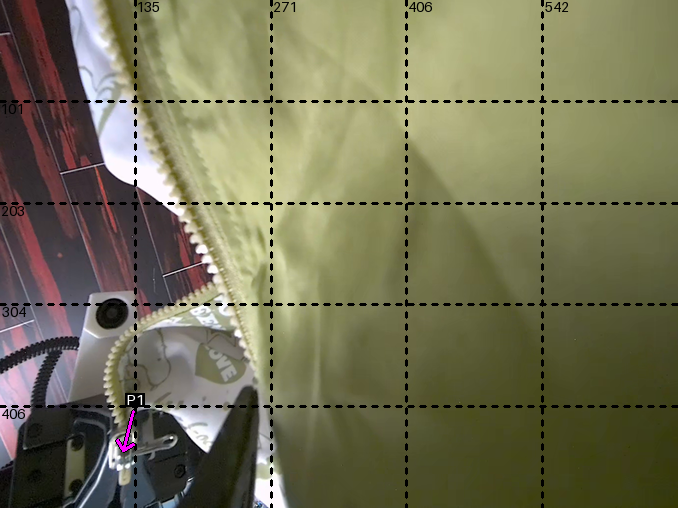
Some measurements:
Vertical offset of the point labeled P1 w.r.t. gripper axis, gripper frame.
Offset is 8.6 cm down.

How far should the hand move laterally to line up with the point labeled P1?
From here, 8.6 cm to the left.

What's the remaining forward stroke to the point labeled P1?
About 3.7 cm.

